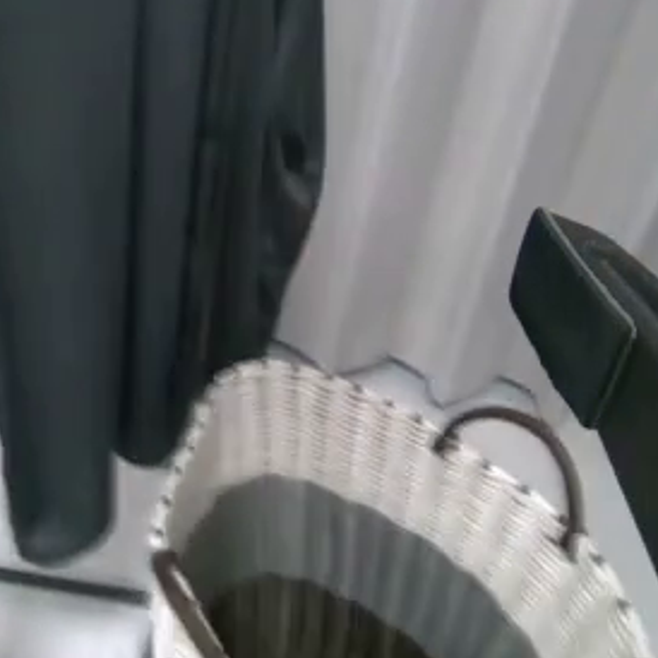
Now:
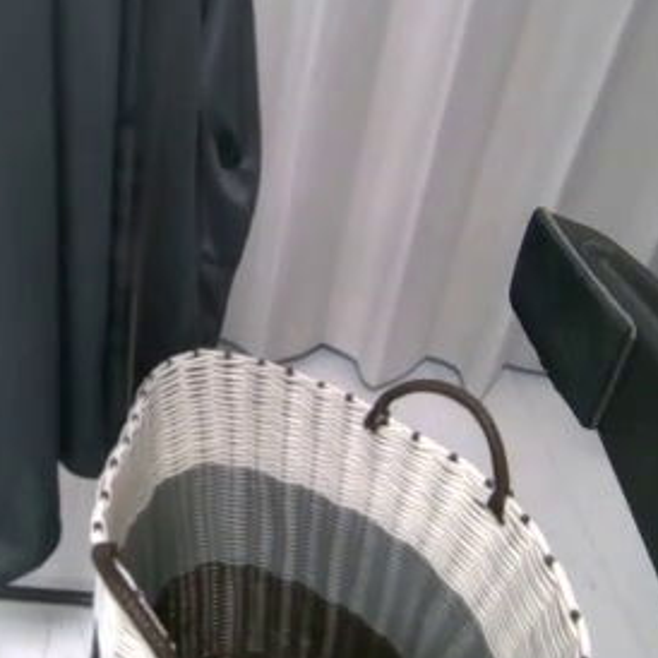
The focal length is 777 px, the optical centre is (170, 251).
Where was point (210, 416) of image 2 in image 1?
[275, 428]
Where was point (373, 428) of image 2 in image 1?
[441, 452]
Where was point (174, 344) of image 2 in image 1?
[235, 346]
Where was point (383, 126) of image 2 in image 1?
[466, 139]
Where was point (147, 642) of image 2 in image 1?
[201, 653]
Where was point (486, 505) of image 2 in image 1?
[557, 541]
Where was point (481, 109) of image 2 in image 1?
[572, 125]
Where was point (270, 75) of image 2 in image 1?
[352, 84]
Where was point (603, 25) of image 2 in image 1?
out of view
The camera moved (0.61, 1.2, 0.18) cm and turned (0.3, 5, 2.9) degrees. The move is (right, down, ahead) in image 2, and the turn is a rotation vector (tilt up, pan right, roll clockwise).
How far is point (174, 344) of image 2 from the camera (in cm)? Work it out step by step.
Match in image 1: (235, 346)
Lens distortion: small
With the camera's turn undone = (235, 346) rotated by (-0.3, -5, -2.9) degrees = (172, 348)
Parallax in y = 348 - 344 = 4 px, too small to triangulate
Depth: about 81.9 cm
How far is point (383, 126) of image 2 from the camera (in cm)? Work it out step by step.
Match in image 1: (466, 139)
Lens distortion: small
With the camera's turn undone = (466, 139) rotated by (-0.3, -5, -2.9) degrees = (385, 134)
Parallax in y = 134 - 126 = 8 px, too small to triangulate
Depth: about 127.4 cm
